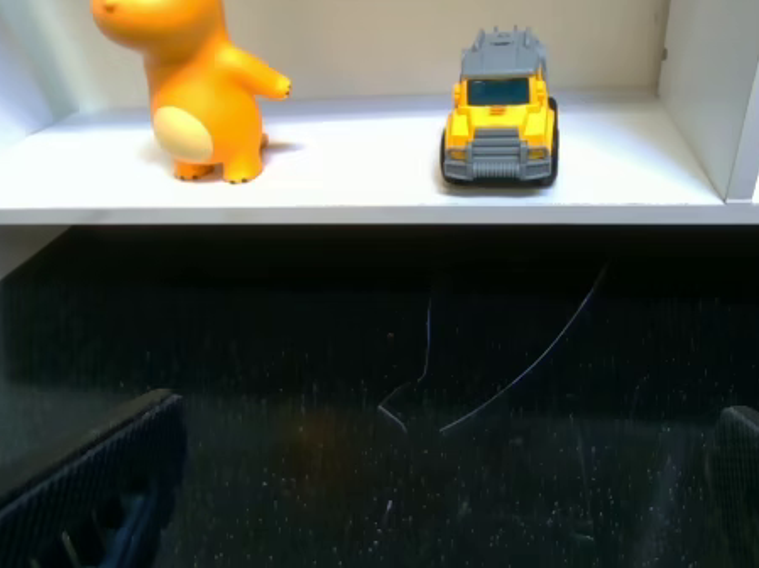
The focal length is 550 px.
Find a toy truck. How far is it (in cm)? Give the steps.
Location: (501, 136)
Opposite edges: (498, 180), (501, 30)
Size in pixels = √((501 − 498)² + (180 − 30)²) = 150 px
Actual size ≈ 8.2 cm
Depth = focal length × actual size / size in pixels = 550 × 8.2 / 150 = 30.1 cm
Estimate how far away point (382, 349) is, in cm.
34.5
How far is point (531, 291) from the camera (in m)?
0.38
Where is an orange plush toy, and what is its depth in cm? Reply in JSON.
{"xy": [158, 10], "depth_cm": 28.8}
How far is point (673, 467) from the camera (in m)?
0.26
